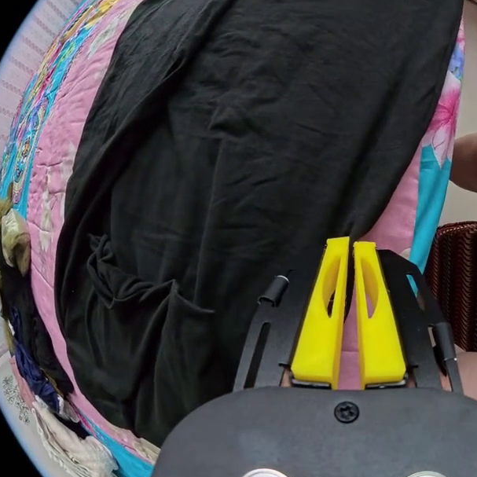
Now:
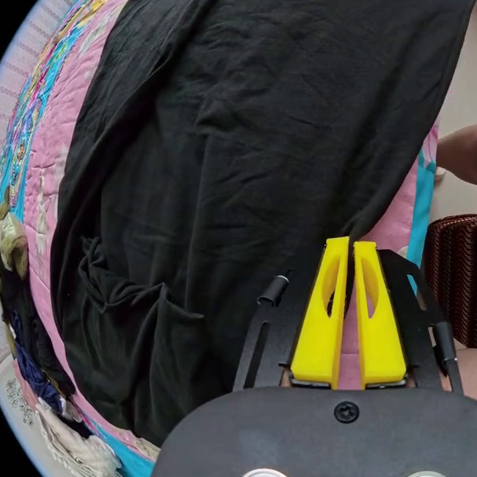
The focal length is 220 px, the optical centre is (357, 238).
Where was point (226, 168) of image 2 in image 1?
[238, 171]
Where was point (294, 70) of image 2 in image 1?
[303, 80]
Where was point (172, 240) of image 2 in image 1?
[183, 239]
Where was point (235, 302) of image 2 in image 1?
[243, 299]
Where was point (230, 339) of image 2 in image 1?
[237, 335]
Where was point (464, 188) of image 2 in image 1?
[464, 195]
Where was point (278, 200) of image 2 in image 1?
[288, 203]
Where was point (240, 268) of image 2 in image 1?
[249, 266]
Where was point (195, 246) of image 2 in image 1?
[206, 244]
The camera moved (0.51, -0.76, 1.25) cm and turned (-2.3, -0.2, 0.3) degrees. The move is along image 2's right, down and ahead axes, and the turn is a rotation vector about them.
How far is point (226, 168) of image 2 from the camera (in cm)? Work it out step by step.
In image 1: (238, 171)
Lens distortion: too large to triangulate
Estimated depth: about 17.9 cm
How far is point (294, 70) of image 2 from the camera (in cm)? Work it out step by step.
In image 1: (303, 80)
Lens distortion: too large to triangulate
Estimated depth: about 19.0 cm
